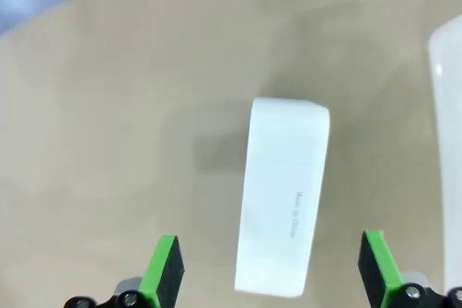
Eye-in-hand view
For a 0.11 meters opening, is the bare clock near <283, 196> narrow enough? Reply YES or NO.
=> YES
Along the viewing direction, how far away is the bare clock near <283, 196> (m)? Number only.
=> 0.199
